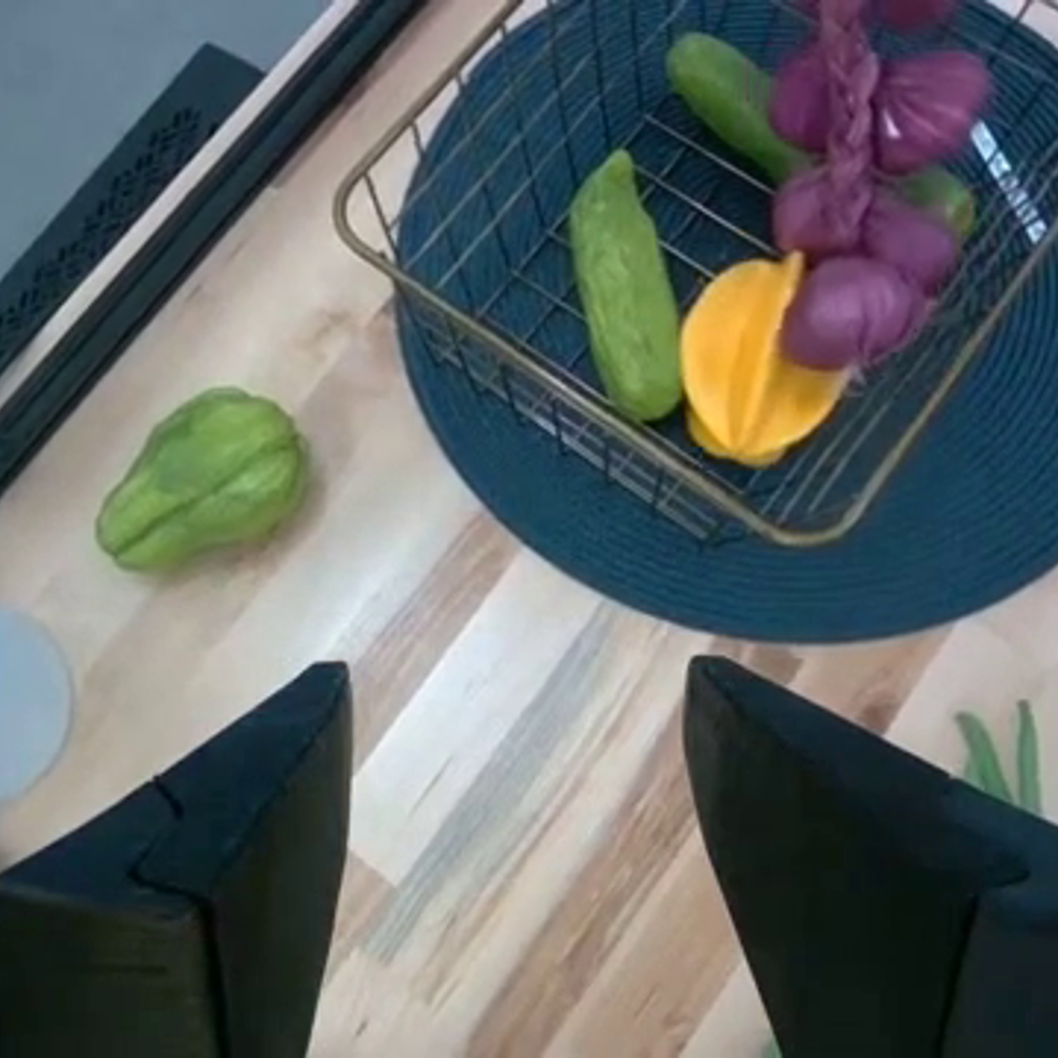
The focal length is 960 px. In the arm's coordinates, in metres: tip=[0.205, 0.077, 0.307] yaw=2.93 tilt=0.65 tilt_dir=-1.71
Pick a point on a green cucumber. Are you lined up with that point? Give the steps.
Green cucumber: at (724, 86)
Spot straight below the gripper: (497, 802)
Error right in the picture ≈ 0.117 m
Error up in the picture ≈ 0.335 m
Picture right, in the arm's axes = (cos(yaw), sin(yaw)) = (cos(2.93), sin(2.93)) = (-0.978, 0.210)
Picture up, in the arm's axes = (-sin(yaw), cos(yaw)) = (-0.210, -0.978)
Move = error right * picture right + error up * picture up = 0.117 * (-0.978, 0.210) + 0.335 * (-0.210, -0.978) = (-0.185, -0.303) m
Target = tip + move = (0.205, 0.077) + (-0.185, -0.303) = (0.020, -0.226) m
Length of the move = sqrt((-0.185)^2 + (-0.303)^2) = 0.355 m
Lined up (within 0.02 m)? 0.355 >= 0.02, so no
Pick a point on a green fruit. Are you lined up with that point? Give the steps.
Green fruit: at (216, 486)
Spot straight below the gripper: (497, 802)
Error right in the picture ≈ -0.119 m
Error up in the picture ≈ 0.130 m
Picture right, in the arm's axes = (cos(yaw), sin(yaw)) = (cos(2.93), sin(2.93)) = (-0.978, 0.210)
Picture up, in the arm's axes = (-sin(yaw), cos(yaw)) = (-0.210, -0.978)
Move = error right * picture right + error up * picture up = -0.119 * (-0.978, 0.210) + 0.130 * (-0.210, -0.978) = (0.089, -0.152) m
Target = tip + move = (0.205, 0.077) + (0.089, -0.152) = (0.294, -0.075) m
Length of the move = sqrt(0.089^2 + (-0.152)^2) = 0.176 m
Lined up (within 0.02 m)? 0.176 >= 0.02, so no
